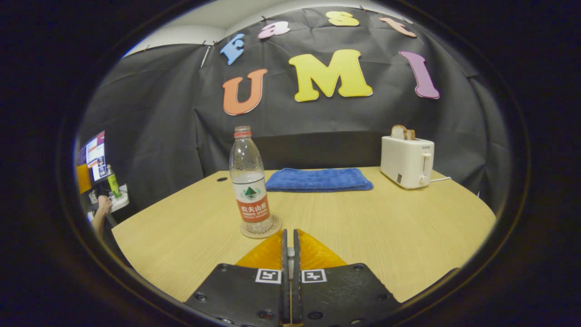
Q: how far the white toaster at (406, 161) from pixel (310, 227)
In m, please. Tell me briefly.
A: Estimated: 0.348 m.
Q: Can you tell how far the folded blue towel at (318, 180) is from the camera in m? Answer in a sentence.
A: The folded blue towel at (318, 180) sits about 0.493 m away.
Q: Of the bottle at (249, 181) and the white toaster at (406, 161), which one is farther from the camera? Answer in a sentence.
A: I'd go with the white toaster.
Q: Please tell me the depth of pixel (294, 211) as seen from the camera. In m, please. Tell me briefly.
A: Around 0.350 m.
